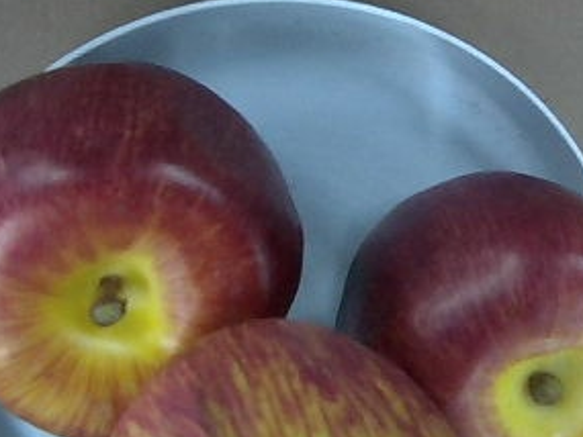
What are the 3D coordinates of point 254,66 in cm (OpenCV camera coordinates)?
(-0.9, -3.7, 22.7)

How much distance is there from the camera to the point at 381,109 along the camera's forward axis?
0.773 feet

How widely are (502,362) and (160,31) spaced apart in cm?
10.5

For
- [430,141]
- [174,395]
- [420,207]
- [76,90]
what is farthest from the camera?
[430,141]

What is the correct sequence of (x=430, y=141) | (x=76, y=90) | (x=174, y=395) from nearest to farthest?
(x=174, y=395) < (x=76, y=90) < (x=430, y=141)

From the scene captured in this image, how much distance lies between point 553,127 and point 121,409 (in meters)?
0.12

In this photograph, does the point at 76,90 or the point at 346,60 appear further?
the point at 346,60

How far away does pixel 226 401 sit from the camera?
162 mm

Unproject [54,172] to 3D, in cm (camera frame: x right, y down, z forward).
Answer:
(-4.4, -0.9, 18.0)

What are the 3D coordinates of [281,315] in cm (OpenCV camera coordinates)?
(-0.2, 2.0, 20.0)

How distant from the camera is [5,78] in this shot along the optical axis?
237 millimetres

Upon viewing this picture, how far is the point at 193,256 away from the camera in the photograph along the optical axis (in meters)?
0.18

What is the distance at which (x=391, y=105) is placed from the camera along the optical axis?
23.5 cm

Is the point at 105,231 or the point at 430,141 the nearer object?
the point at 105,231

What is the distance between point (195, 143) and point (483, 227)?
0.06 metres

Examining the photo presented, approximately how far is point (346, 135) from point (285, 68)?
24 mm

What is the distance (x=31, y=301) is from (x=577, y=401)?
0.11 metres

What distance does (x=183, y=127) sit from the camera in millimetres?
187

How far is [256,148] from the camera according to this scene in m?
0.20

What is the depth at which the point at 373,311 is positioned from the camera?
211 mm

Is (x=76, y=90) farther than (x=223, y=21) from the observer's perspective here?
No

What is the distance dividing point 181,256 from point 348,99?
72mm

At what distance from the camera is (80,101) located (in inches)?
7.44
